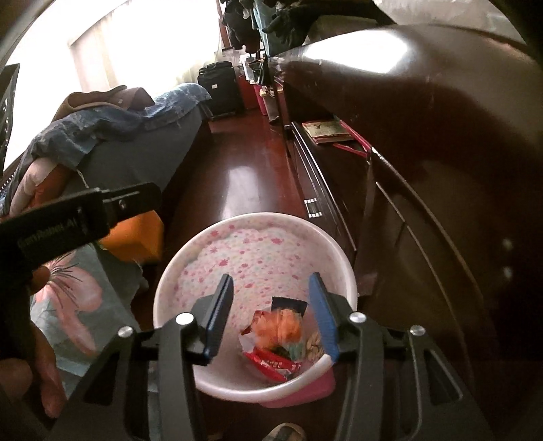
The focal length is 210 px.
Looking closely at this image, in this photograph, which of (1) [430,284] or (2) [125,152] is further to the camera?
(2) [125,152]

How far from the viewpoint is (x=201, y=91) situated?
5.100 ft

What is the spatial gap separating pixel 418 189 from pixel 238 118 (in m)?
2.522

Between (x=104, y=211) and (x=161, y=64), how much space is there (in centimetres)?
317.8

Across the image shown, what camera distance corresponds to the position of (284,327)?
1.091 ft

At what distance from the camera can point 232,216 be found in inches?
39.37

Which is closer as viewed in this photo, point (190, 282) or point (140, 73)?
point (190, 282)

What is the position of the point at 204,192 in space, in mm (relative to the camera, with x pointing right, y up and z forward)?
(-408, 193, 1192)

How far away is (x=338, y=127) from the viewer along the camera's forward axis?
0.582m

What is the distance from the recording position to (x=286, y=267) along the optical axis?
0.329 metres

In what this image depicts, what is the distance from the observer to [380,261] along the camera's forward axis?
0.185 m

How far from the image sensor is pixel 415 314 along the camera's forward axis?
0.395 ft

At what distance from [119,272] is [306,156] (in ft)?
1.777

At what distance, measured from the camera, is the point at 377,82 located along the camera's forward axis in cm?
10.3

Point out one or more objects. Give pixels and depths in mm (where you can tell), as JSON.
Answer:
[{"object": "orange block", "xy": [136, 237]}, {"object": "blurred orange-and-red snack packet", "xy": [278, 329], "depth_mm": 334}, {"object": "bin", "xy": [176, 288], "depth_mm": 231}]

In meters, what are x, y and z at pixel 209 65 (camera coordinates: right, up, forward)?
(-0.758, 1.907, 1.862)

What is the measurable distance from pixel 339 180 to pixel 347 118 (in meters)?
0.229
